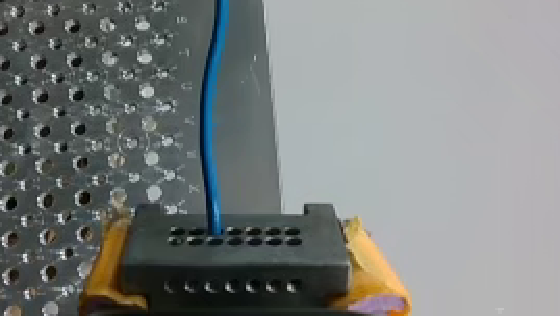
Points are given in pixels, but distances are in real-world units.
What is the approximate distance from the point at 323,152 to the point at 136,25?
0.13 metres

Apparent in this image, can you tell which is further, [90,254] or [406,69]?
[406,69]

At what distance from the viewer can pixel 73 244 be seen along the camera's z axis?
1.111 feet

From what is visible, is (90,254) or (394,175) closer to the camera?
(90,254)

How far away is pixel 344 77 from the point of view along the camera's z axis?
1.247ft

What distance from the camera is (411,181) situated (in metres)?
0.38

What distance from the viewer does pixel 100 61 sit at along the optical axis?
0.35 meters

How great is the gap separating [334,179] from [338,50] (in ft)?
0.26

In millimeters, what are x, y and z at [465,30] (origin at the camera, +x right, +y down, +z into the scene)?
(112, -78, 396)

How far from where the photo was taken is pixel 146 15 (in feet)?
1.18

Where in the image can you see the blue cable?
[217, 55]

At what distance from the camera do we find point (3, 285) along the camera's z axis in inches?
13.01

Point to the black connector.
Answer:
(234, 252)

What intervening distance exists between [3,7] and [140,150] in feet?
0.37

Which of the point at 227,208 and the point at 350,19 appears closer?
the point at 227,208

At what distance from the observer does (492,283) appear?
0.39m

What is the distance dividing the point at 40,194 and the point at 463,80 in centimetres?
25.8

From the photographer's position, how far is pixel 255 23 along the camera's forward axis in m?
0.37

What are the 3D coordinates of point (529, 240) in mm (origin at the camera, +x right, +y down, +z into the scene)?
(148, 49, 391)
